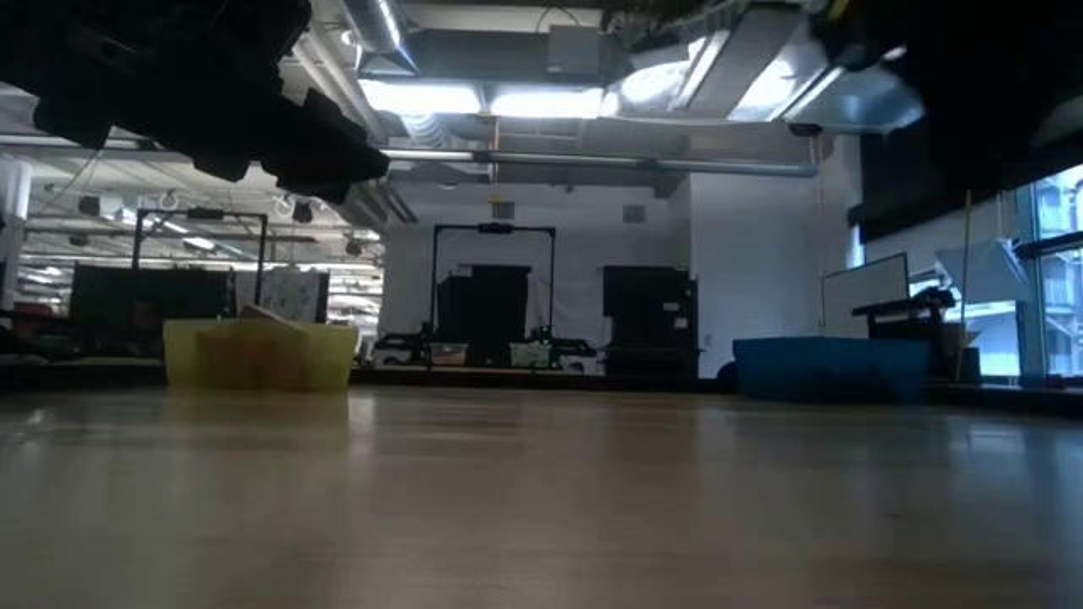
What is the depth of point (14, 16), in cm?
30.7
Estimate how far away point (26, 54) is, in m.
0.21
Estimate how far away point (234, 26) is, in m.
0.29
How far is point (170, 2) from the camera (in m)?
0.31
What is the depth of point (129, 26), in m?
0.24
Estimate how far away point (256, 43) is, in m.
0.30
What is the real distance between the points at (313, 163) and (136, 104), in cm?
9.1
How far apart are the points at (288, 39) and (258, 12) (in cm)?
2.3
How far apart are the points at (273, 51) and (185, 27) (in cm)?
5.0
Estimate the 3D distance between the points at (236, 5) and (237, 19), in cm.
0.7
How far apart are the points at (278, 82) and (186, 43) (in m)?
0.08
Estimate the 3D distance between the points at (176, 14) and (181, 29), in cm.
1.3
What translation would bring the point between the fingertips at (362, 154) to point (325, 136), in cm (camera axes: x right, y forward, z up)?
-1.2, -1.7, 0.4
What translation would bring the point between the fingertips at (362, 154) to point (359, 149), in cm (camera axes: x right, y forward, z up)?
-0.8, 1.8, 0.8
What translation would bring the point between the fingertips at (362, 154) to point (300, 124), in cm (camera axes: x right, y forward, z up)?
-2.3, -1.7, 0.9
